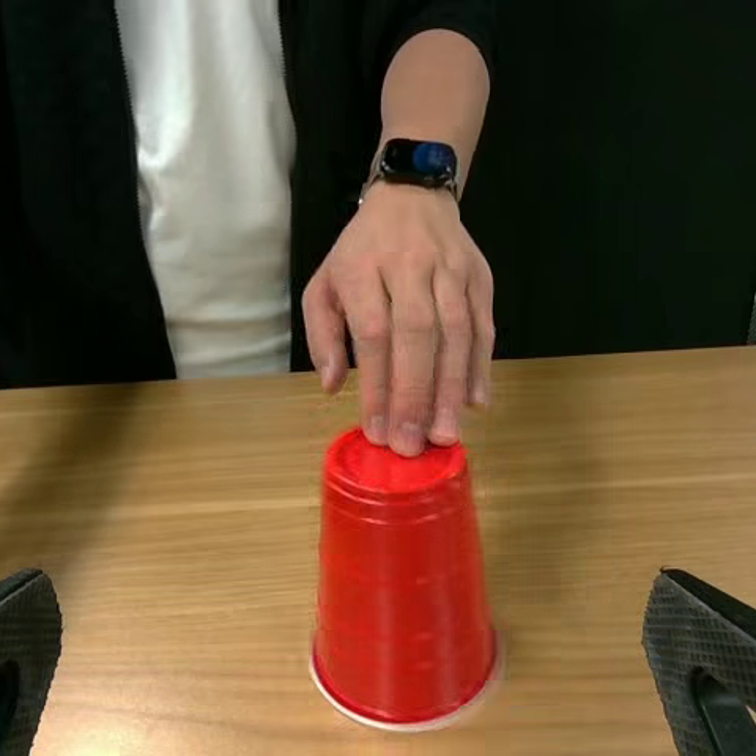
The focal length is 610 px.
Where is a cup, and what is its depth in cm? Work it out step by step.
Location: (407, 654)
Opposite edges: (320, 576), (484, 587)
Apparent size = √((484 - 320)² + (587 - 576)²) = 164 px
True size ≈ 7.2 cm
Depth = focal length × true size / apparent size = 610 × 7.2 / 164 = 26.8 cm
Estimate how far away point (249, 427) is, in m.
0.54
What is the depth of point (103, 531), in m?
0.42
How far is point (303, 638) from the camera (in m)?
0.32
